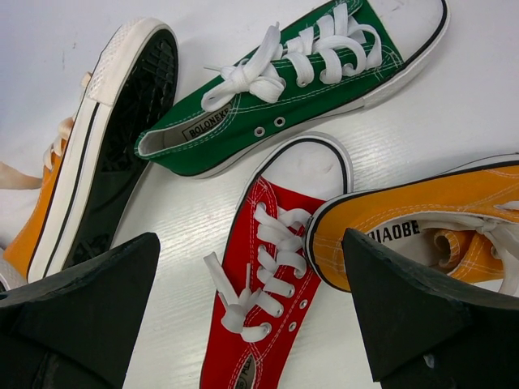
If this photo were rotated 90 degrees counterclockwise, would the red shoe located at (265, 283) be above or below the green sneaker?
below
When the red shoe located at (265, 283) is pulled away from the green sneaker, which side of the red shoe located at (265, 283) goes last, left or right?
right
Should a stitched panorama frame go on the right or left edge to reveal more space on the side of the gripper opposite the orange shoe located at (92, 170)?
right
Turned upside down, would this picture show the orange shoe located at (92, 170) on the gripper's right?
yes
